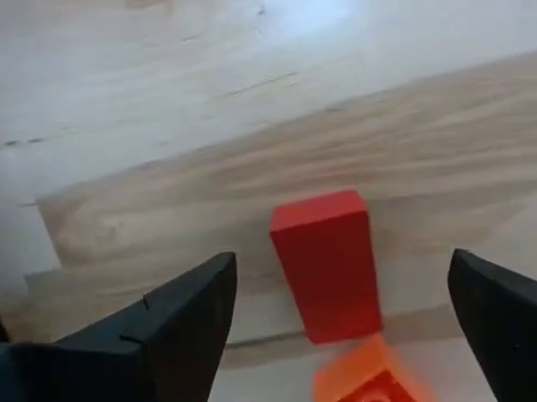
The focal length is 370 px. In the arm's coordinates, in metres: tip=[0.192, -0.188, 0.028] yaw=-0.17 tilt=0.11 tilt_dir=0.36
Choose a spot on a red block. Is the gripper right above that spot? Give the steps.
Red block: pixel (327, 277)
Where the gripper would land: (333, 250)
Gap right in the picture ≈ -0.001 m
Gap up in the picture ≈ -0.010 m
Picture right, in the arm's axes = (cos(yaw), sin(yaw)) = (cos(-0.17), sin(-0.17)) = (0.986, -0.169)
Picture up, in the arm's axes = (-sin(yaw), cos(yaw)) = (0.169, 0.986)
Move = gap right * picture right + gap up * picture up = -0.001 * (0.986, -0.169) + (-0.010) * (0.169, 0.986) = (-0.003, -0.010) m
Goal = tip + move = (0.192, -0.188) + (-0.003, -0.010) = (0.189, -0.198) m
Distance to move = sqrt((-0.003)^2 + (-0.010)^2) = 0.010 m
Lined up (within 0.02 m)? 0.010 < 0.02, so yes
